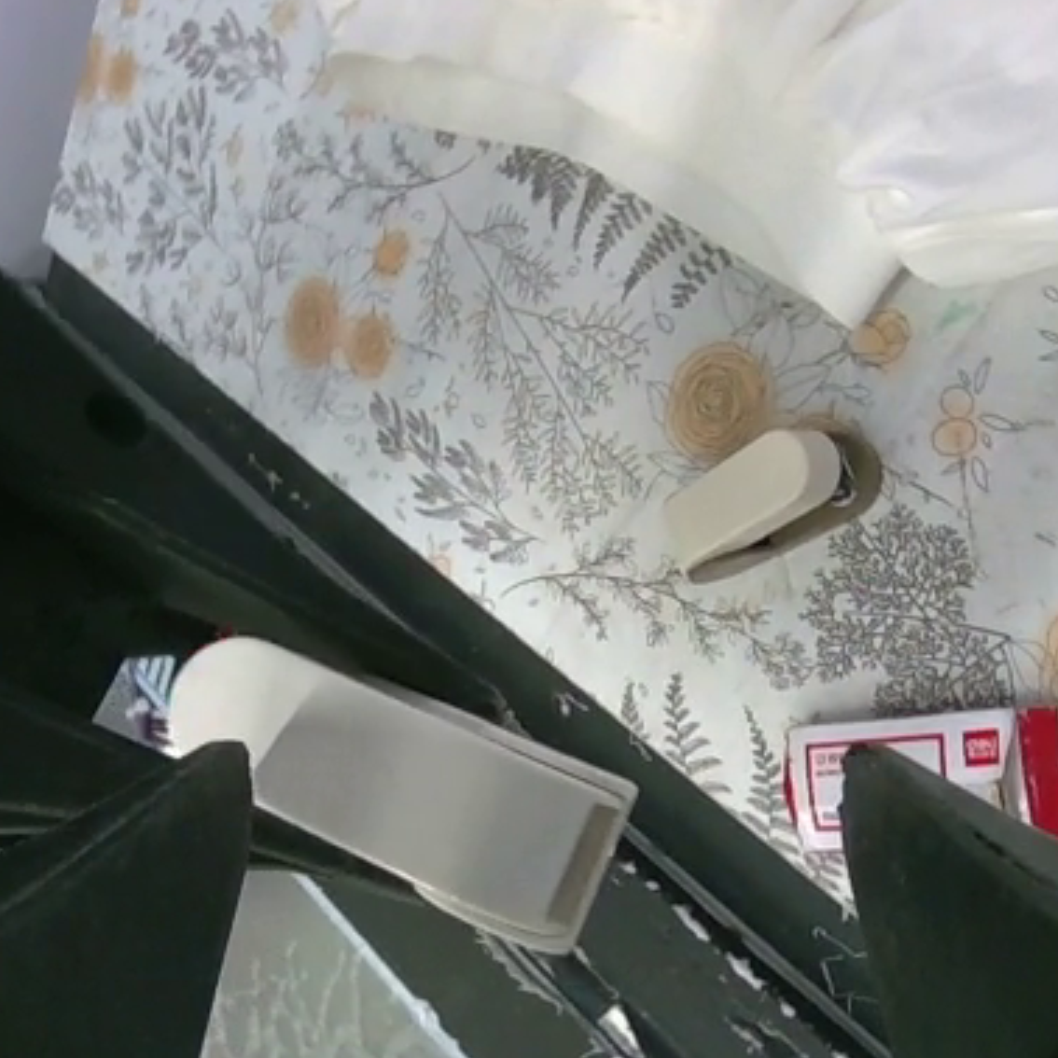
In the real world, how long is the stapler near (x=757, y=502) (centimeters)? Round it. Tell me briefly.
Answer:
7cm or so.
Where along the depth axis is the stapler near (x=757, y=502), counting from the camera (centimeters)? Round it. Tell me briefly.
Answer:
31cm from the camera.
